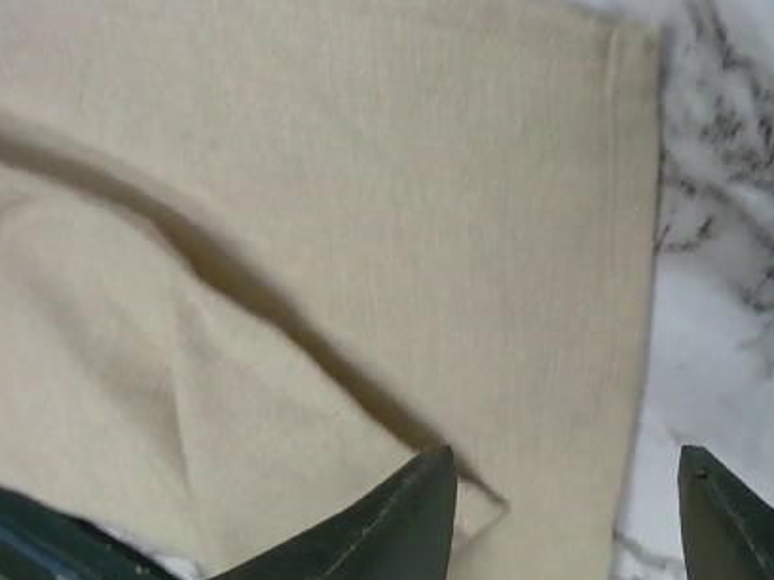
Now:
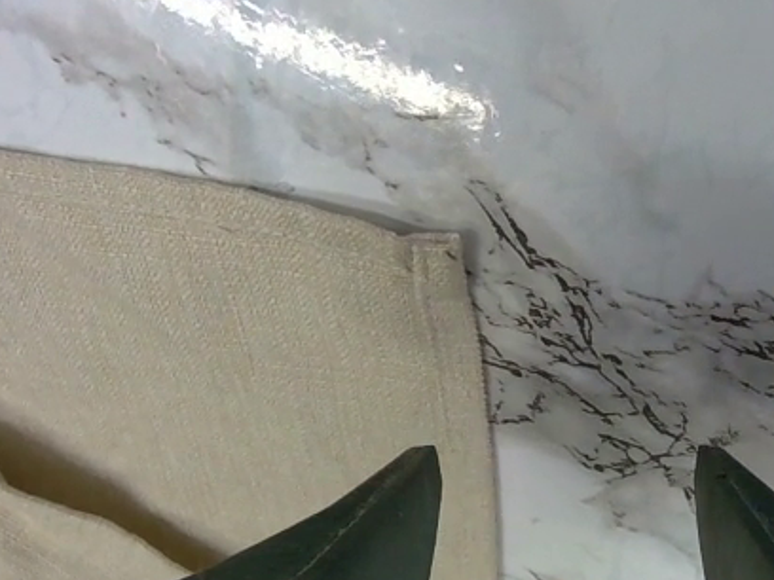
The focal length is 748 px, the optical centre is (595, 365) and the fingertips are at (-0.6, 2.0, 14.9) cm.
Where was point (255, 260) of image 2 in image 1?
[453, 54]
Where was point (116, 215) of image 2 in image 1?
[335, 3]
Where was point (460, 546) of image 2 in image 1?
[601, 388]
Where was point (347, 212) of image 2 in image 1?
[550, 0]
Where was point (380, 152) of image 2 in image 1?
out of view
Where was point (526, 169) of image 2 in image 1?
out of view
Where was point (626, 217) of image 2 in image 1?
out of view
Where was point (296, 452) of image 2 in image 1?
[458, 272]
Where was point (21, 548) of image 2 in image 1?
[201, 348]
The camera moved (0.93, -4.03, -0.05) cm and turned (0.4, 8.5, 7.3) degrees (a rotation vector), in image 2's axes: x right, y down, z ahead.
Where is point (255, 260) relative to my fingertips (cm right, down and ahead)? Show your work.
Match in image 1: (453, 54)
Lens distortion: small
Without the rotation = (453, 54) rotated by (-0.4, -8.5, -7.3) degrees = (294, 75)
Shift in y = 75 - 260 = -185 px
Pixels from centre = 75 - 365 = -290 px
Depth = (focal length * move down - pixels from centre * move ahead) / shift = (748 * (-4.03) - (-290) * (-0.05)) / (-185) = (-3014.44 - 14.5) / (-185) = -3028.94 / (-185) = 16.4 cm
Right of the camera = (x - centre x) * depth / focal length = (255 - 595) * 16.4 / 748 = -7.5 cm
Down from the camera = (y - centre y) * depth / focal length = (260 - 365) * 16.4 / 748 = -2.3 cm
Offset = (right, down, depth) - fingertips = (-7.5, -2.3, 16.4) - (-0.6, 2.0, 14.9) = (-6.9, -4.3, 1.5) cm
Would closing now pinch that exact spot? no
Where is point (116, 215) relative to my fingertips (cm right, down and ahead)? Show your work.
Match in image 1: (335, 3)
Lens distortion: small
Without the rotation = (335, 3) rotated by (-0.4, -8.5, -7.3) degrees = (156, 30)
Shift in y = 30 - 215 = -185 px
Pixels from centre = 30 - 365 = -335 px
Depth = (focal length * move down - pixels from centre * move ahead) / shift = (748 * (-4.03) - (-335) * (-0.05)) / (-185) = (-3014.44 - 16.75) / (-185) = -3031.19 / (-185) = 16.4 cm
Right of the camera: about -10.7 cm
Down from the camera: about -3.4 cm
Offset = (right, down, depth) - fingertips = (-10.7, -3.4, 16.4) - (-0.6, 2.0, 14.9) = (-10.1, -5.4, 1.5) cm
Would closing now pinch that exact spot? no
